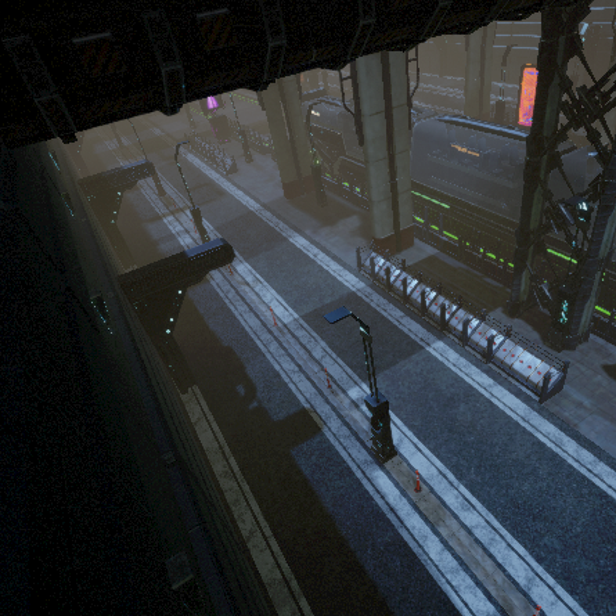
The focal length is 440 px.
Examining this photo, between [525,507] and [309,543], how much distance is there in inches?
227

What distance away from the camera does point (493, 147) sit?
31.4 meters

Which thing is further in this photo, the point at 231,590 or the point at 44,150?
the point at 44,150

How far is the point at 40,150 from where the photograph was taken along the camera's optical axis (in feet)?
37.2

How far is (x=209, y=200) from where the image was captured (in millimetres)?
32813

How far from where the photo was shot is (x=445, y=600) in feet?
30.8

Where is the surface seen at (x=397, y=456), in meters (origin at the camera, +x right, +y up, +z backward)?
(2.71, -4.47, -12.72)

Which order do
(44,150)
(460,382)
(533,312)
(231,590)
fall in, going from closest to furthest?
(231,590)
(44,150)
(460,382)
(533,312)

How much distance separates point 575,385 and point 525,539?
18.9 feet

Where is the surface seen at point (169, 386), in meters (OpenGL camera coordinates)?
(-3.87, -2.29, -12.82)

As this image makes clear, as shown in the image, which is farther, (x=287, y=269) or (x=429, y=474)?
(x=287, y=269)

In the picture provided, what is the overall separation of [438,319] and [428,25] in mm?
11853

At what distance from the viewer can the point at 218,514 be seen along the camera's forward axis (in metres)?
8.11

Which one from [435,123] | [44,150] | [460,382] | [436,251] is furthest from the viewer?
[435,123]

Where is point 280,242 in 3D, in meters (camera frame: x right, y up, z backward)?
(-1.44, 3.51, -25.50)

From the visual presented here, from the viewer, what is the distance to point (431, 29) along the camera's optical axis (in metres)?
7.02

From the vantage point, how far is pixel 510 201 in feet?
68.2

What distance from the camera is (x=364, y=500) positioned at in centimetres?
1182

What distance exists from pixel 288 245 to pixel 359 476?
50.0ft

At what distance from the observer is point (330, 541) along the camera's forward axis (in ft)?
36.4

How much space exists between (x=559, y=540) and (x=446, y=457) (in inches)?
139

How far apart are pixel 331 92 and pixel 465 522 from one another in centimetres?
5313

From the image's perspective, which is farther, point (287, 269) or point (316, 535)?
point (287, 269)
